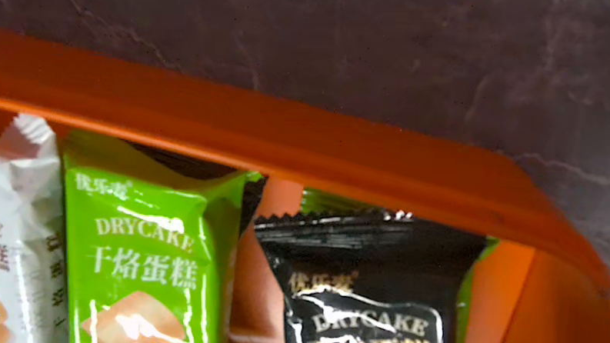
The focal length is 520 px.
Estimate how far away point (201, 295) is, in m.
0.137
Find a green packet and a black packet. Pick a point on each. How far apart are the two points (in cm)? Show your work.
Green packet: pixel (152, 223), depth ≈ 13.3 cm
Black packet: pixel (368, 271), depth ≈ 12.8 cm
Offset in the image plane ≈ 5.6 cm
Depth offset = 13.3 - 12.8 = 0.5 cm
Distance = √(offset in the image plane² + depth offset²) = √(5.6² + 0.5²) = 5.6 cm
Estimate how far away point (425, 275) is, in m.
0.126
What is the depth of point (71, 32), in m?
0.151
